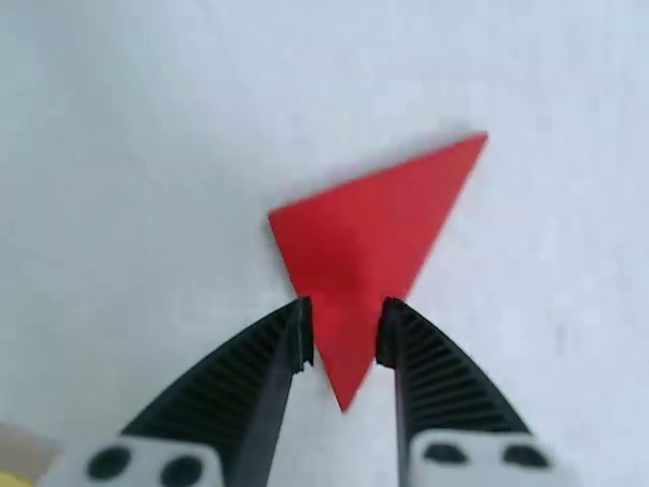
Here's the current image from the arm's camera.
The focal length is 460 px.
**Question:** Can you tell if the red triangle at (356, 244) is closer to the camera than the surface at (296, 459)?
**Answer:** Yes

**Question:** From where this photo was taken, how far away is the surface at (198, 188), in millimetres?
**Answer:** 147 millimetres

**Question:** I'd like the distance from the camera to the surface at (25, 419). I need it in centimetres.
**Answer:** 18 centimetres

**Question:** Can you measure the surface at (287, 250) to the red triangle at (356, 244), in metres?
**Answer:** 0.02 metres

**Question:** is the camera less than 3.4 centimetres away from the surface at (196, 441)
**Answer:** No

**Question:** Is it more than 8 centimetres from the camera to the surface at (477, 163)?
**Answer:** Yes

